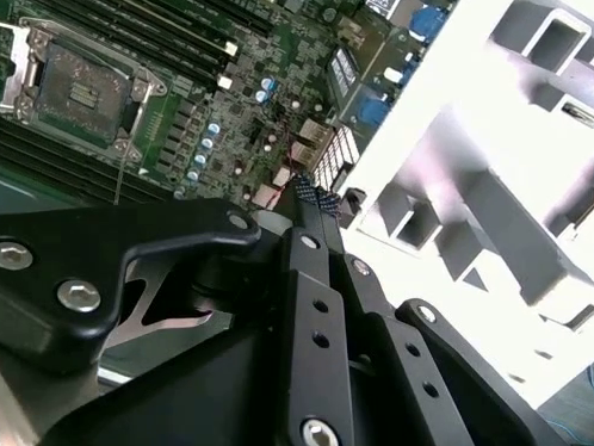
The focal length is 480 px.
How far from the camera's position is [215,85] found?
1.065 feet

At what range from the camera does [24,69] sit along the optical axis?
0.31 meters

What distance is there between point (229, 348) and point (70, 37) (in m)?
0.30

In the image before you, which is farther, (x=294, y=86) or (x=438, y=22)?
(x=294, y=86)

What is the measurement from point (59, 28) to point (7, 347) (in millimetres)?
300

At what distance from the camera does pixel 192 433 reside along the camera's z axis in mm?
61

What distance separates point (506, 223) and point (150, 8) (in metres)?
0.28

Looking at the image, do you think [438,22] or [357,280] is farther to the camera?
[438,22]

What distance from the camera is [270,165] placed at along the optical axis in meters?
0.36

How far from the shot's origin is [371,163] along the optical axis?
196 millimetres

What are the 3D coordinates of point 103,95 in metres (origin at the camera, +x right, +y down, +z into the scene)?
(-0.135, -0.089, 0.325)

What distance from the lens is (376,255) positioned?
0.42 metres

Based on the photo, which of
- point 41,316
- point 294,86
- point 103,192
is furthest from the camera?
point 103,192

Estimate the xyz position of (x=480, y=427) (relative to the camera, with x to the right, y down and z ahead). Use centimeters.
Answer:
(3.7, 4.2, 9.6)

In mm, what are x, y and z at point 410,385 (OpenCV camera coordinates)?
(20, 28, 82)

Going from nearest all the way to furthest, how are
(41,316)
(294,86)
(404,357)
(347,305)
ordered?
(41,316) → (404,357) → (347,305) → (294,86)

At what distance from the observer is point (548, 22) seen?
11.46 inches

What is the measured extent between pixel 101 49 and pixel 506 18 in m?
0.27

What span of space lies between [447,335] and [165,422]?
7.3 centimetres

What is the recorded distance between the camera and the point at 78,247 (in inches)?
3.15

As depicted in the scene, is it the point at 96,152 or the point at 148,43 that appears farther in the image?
the point at 96,152

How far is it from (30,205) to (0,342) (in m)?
0.32

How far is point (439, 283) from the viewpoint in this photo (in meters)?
0.44
